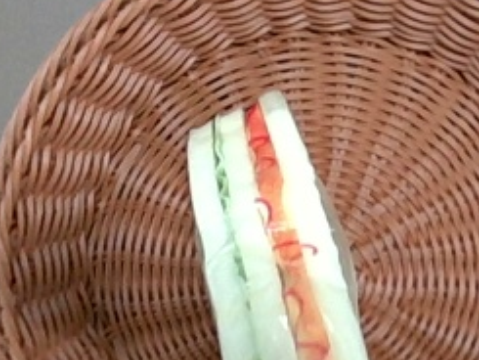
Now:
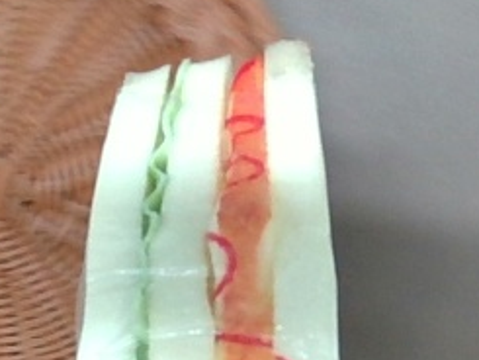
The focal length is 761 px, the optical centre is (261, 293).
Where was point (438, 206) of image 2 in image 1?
out of view
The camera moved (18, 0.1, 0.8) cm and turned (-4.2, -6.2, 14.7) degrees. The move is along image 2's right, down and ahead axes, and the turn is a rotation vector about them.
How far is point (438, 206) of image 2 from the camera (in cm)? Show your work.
In image 1: out of view, so can't triangulate
Depth by eye ≈ 34.5 cm
